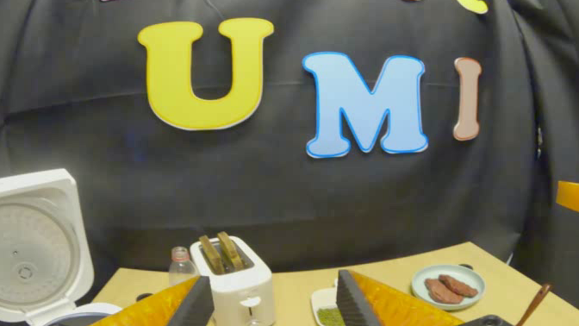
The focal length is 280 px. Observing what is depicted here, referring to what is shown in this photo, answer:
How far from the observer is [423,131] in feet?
2.518

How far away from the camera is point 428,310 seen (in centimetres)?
9.0

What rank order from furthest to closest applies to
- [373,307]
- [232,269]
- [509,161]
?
[509,161] → [232,269] → [373,307]

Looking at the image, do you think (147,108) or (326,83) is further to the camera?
(326,83)

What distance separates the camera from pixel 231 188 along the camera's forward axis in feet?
2.366

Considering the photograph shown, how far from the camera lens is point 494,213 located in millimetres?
876

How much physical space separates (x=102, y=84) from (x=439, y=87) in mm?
990

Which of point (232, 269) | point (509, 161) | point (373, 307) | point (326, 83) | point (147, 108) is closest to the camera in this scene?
point (373, 307)

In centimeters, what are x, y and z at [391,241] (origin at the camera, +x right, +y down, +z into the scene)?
(34.1, 29.2, 83.4)

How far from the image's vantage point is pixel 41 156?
57.2 cm

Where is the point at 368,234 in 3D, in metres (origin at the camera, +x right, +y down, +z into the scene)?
(0.251, 0.254, 0.817)

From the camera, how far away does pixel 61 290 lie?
10.92 inches

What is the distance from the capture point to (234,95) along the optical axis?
0.671 metres

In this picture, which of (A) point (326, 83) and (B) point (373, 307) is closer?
(B) point (373, 307)

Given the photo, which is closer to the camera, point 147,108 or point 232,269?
point 232,269

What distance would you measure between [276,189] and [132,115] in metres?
0.451

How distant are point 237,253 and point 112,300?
1.368 ft

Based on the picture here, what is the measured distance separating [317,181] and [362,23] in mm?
536

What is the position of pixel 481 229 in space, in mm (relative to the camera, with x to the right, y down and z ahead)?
(778, 303, 882)

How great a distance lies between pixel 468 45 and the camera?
0.722 meters

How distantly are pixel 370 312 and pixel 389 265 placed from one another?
0.786 m

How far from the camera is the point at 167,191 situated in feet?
2.240

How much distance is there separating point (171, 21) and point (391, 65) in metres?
0.637
